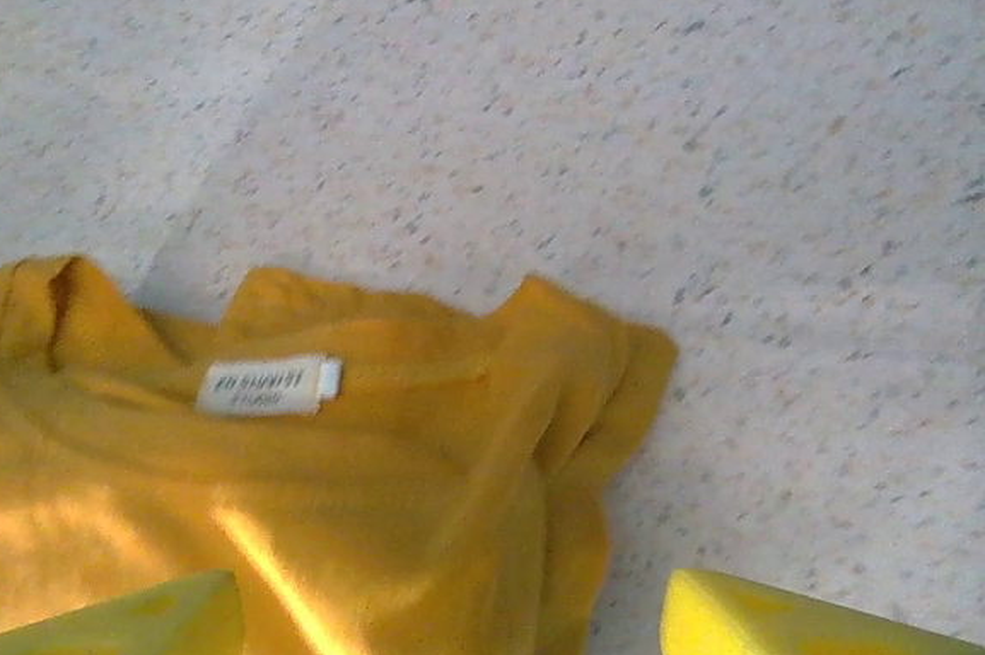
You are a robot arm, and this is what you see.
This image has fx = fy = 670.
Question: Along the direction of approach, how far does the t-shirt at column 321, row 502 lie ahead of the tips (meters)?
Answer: approximately 0.053 m

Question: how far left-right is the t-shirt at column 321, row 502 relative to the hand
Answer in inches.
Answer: 1.1 in left

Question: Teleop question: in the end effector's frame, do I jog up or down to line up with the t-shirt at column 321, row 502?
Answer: down

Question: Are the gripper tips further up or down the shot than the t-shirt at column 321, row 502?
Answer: down

